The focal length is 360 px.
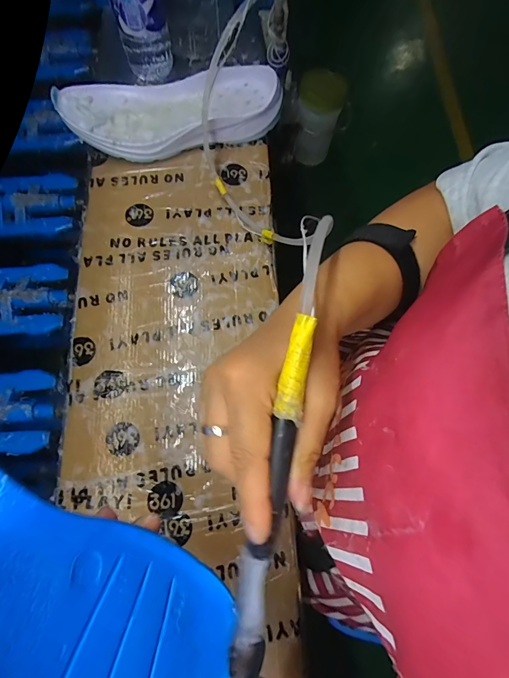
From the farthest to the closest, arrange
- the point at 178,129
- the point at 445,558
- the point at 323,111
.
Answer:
the point at 323,111 > the point at 178,129 > the point at 445,558

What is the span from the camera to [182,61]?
530 millimetres

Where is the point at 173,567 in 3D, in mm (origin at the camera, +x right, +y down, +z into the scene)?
(-47, 133, 210)

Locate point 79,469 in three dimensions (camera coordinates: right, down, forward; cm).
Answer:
(-17.8, 13.2, 36.3)

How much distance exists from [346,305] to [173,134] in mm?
363

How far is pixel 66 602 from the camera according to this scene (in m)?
0.167

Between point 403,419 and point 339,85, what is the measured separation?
628 millimetres

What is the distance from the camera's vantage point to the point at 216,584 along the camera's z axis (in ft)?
0.711

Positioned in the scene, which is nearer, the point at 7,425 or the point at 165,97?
the point at 7,425

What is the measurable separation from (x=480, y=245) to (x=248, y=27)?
1.800 feet

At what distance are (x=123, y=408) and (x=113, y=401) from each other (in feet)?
0.041

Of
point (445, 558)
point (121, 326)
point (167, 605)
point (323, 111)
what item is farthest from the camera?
point (323, 111)

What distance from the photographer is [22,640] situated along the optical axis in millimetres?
148

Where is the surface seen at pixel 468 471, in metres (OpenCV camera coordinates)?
(0.087, 0.054, 0.147)

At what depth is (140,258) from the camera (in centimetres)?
43.2

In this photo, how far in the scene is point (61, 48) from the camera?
57.1cm

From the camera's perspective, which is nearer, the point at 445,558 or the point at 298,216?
the point at 445,558

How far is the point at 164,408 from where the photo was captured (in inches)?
15.09

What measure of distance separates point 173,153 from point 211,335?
25.4cm

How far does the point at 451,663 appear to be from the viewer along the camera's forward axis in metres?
0.138

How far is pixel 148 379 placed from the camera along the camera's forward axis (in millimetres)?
391

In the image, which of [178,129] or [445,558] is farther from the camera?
[178,129]

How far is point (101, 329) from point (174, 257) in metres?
0.121
